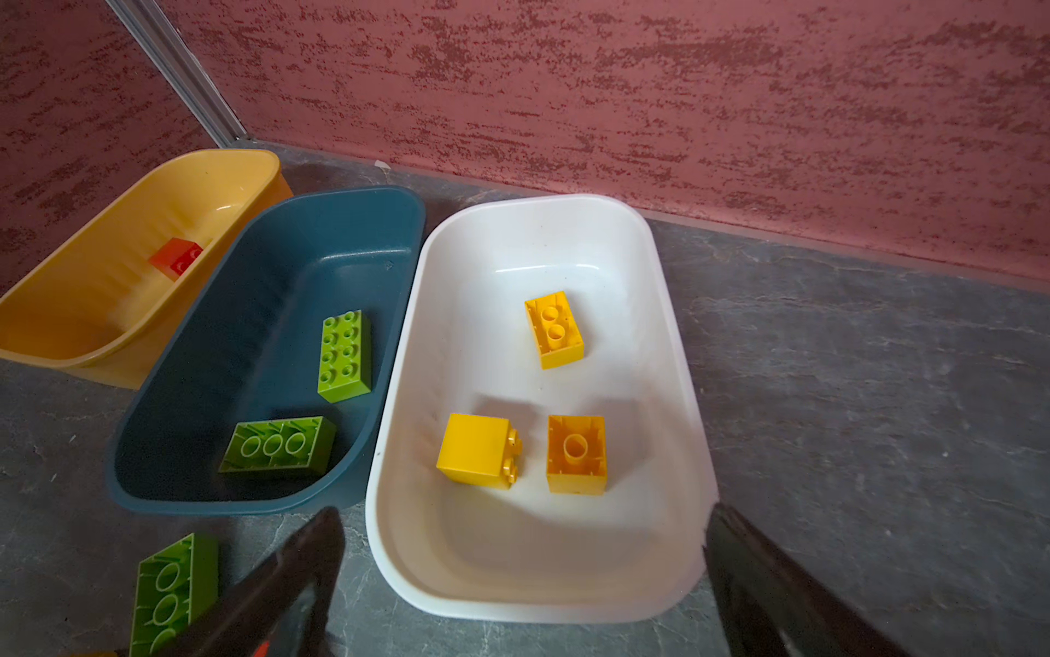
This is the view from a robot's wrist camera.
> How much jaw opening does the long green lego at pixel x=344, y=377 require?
around 3.7 cm
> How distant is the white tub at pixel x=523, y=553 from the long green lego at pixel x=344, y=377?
around 16.5 cm
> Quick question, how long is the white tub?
around 24.3 cm
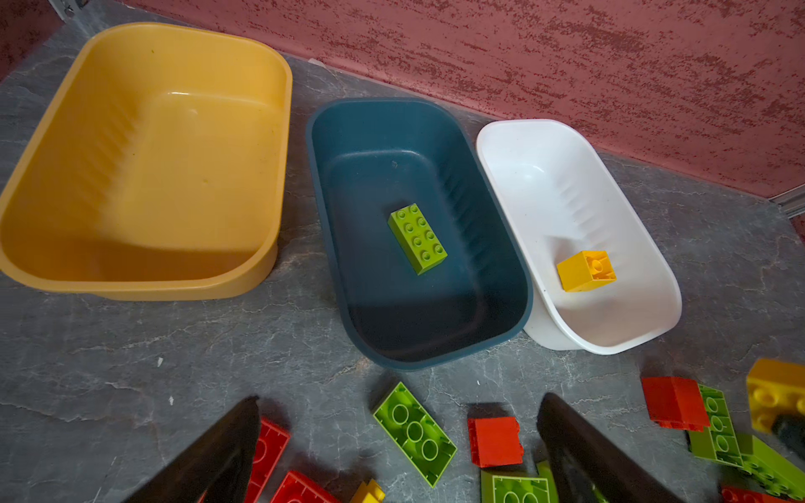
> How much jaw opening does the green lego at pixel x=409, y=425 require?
around 3.2 cm
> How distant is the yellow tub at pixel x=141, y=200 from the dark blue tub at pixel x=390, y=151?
around 24.9 cm
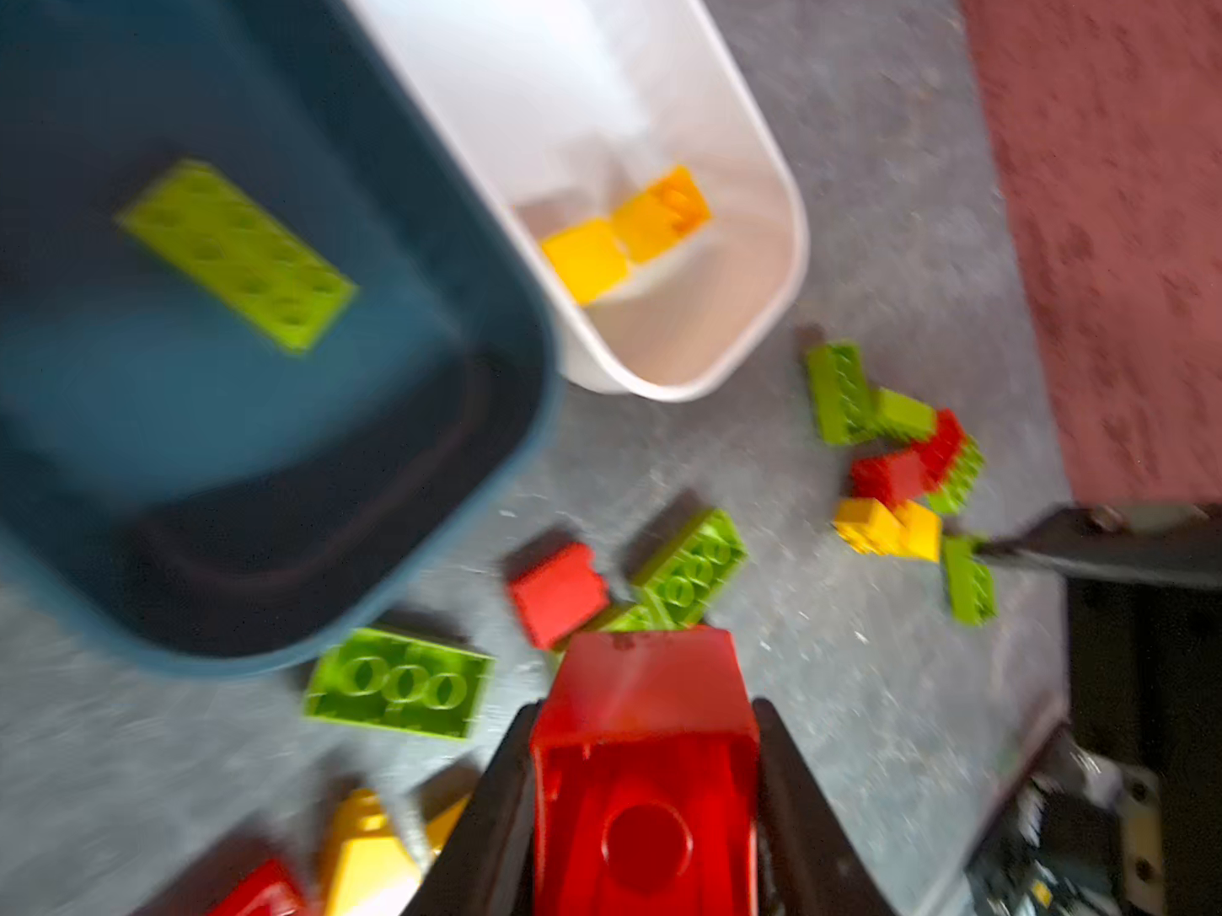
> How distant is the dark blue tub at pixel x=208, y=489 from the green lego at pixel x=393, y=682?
around 9.6 cm
